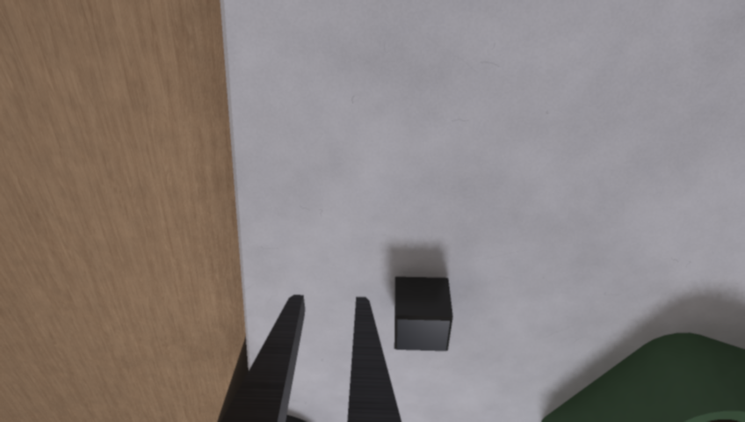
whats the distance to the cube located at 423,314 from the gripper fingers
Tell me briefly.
The cube located at 423,314 is 10.2 centimeters away.
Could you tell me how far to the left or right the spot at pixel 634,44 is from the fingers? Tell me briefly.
About 9.6 centimeters to the right.
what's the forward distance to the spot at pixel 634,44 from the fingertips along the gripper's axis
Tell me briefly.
It's 8.0 centimeters.
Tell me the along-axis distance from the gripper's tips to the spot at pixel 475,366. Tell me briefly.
About 8.5 centimeters, forward only.
